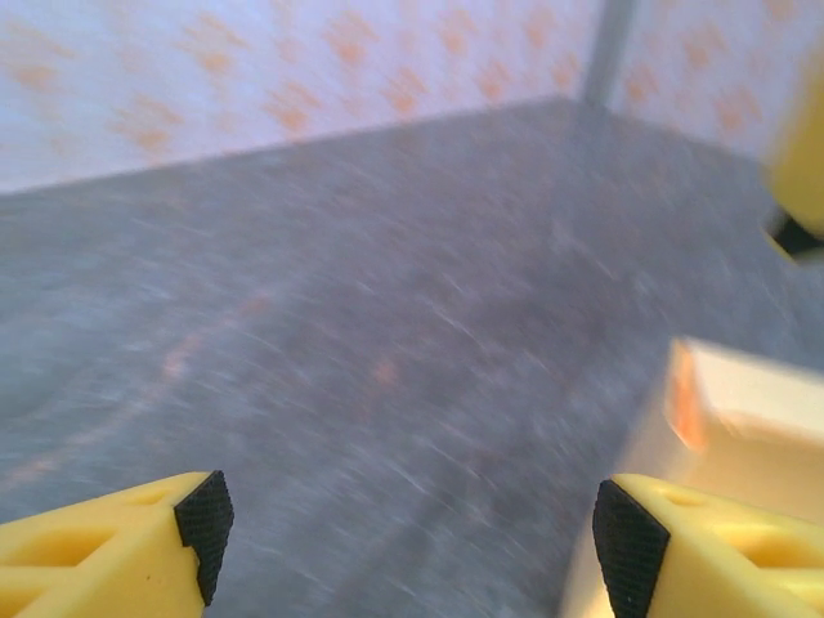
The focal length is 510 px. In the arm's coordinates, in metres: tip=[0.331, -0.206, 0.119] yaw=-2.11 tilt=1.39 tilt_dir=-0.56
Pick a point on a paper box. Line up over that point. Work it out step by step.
Paper box: at (730, 428)
Where the gripper would land: below the picture
Error right in the picture ≈ 0.074 m
Error up in the picture ≈ 0.022 m
Picture right, in the arm's axes = (cos(yaw), sin(yaw)) = (cos(-2.11), sin(-2.11)) = (-0.513, -0.858)
Picture up, in the arm's axes = (-sin(yaw), cos(yaw)) = (0.858, -0.513)
Move = error right × picture right + error up × picture up = 0.074 × (-0.513, -0.858) + 0.022 × (0.858, -0.513) = (-0.019, -0.075) m
Target = tip + move = (0.331, -0.206) + (-0.019, -0.075) = (0.312, -0.281) m
Length of the move = √((-0.019)² + (-0.075)²) = 0.077 m
Lined up before moving (within 0.02 m)? 0.077 ≥ 0.02, so no
